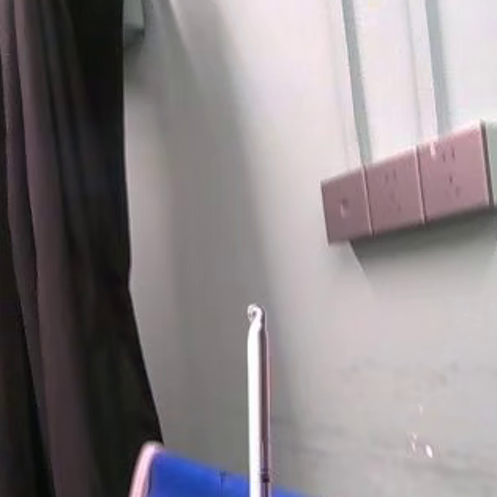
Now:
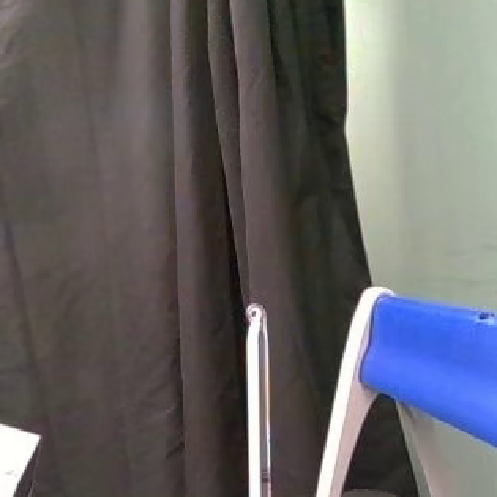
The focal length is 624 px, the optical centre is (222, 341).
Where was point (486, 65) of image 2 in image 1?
[238, 242]
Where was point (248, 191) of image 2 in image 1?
[45, 342]
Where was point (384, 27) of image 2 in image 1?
[160, 197]
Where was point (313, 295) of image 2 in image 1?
[105, 430]
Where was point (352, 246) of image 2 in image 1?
[139, 384]
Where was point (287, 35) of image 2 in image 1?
[78, 210]
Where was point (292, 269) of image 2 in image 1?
[86, 408]
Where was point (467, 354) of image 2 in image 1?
out of view
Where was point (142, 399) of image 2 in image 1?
out of view
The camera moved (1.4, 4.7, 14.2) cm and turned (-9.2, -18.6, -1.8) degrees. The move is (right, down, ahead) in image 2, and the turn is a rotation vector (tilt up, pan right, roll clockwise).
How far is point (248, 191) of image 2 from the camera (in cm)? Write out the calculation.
Same point in image 1: (45, 342)
Lens distortion: small
With the camera's turn undone = (45, 342) rotated by (9.2, 18.6, 1.8) degrees = (253, 240)
Shift in y = 240 - 191 = 49 px
Pixels from centre = 240 - 341 = -101 px
Depth = (focal length · move down - pixels from centre · move ahead) / shift = (624 · 4.7 - (-101) · 14.2) / 49 = (2932.8 - (-1434.2)) / 49 = 4367 / 49 = 89.1 cm
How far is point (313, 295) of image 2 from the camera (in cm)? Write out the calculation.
Same point in image 1: (105, 430)
Lens distortion: small
With the camera's turn undone = (105, 430) rotated by (9.2, 18.6, 1.8) degrees = (309, 328)
Shift in y = 328 - 295 = 33 px
Pixels from centre = 328 - 341 = -13 px
Depth = (focal length · move down - pixels from centre · move ahead) / shift = (624 · 4.7 - (-13) · 14.2) / 33 = (2932.8 - (-184.6)) / 33 = 3117.4 / 33 = 94.5 cm
